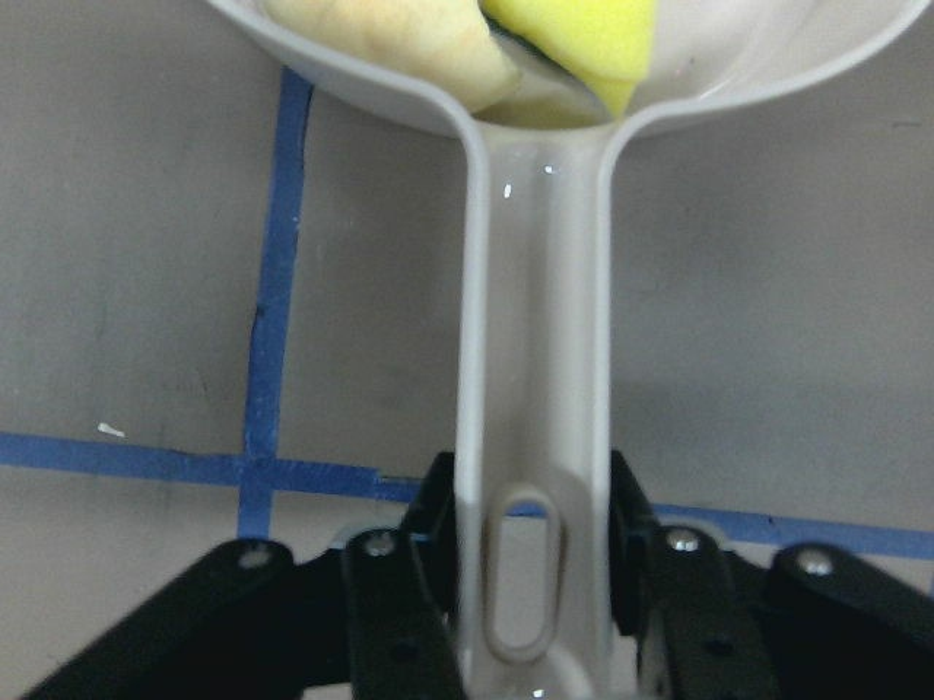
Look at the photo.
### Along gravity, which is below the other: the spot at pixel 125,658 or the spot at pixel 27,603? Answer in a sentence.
The one that's lower is the spot at pixel 27,603.

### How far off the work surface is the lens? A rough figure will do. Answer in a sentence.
The lens's height over the work surface is 22 centimeters.

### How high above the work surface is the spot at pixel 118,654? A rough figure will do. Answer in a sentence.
The spot at pixel 118,654 is 13 centimeters above the work surface.

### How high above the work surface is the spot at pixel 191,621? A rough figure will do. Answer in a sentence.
The spot at pixel 191,621 is 13 centimeters above the work surface.

